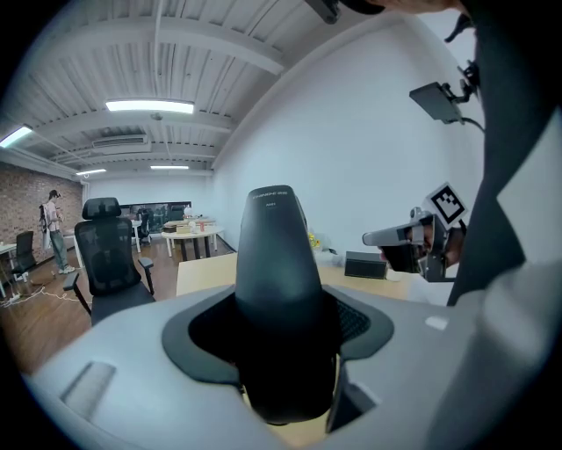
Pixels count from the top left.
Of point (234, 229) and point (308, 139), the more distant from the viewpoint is point (234, 229).
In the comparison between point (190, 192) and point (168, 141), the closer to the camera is point (168, 141).
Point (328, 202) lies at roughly 101.4 centimeters from the camera.
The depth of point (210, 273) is 65.2 centimeters.
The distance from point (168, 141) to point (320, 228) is 446.6 centimeters.
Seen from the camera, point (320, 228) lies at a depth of 109.1 centimeters.
